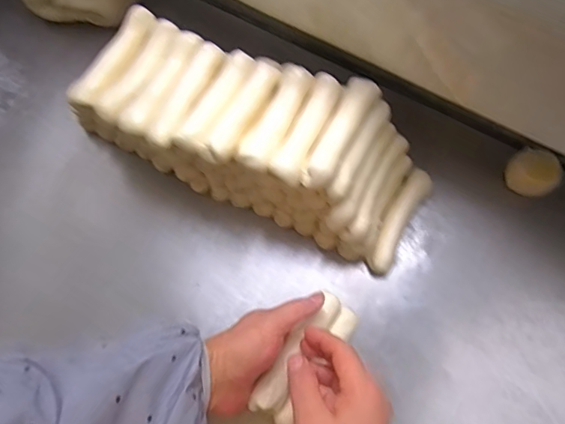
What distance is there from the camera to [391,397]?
525 mm

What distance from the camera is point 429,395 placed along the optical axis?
1.711ft

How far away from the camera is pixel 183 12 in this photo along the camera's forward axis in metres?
0.706

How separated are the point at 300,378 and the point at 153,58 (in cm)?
35.8

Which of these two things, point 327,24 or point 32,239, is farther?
point 32,239

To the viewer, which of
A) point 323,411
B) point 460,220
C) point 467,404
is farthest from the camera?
point 460,220

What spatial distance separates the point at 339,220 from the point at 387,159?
0.099 meters

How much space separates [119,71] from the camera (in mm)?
506

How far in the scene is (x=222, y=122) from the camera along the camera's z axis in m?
0.474

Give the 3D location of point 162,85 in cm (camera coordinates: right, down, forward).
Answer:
(-12.5, -13.3, 49.9)

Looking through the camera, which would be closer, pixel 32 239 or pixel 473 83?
pixel 473 83

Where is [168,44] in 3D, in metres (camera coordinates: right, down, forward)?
(-0.122, -0.181, 0.511)

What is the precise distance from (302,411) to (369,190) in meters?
0.241

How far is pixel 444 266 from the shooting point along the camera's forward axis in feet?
1.815

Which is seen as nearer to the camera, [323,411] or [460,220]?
[323,411]

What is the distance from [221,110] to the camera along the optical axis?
0.481 metres

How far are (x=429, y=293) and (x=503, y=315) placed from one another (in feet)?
0.276

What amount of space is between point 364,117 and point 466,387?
12.37 inches

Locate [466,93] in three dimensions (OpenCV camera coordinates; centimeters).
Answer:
(21.5, -13.9, 54.6)

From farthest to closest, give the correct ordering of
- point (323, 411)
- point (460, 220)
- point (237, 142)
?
point (460, 220) > point (237, 142) > point (323, 411)

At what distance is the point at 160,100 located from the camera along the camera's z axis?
19.38 inches

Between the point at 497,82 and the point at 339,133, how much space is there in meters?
0.221

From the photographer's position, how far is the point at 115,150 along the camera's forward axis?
24.80 inches
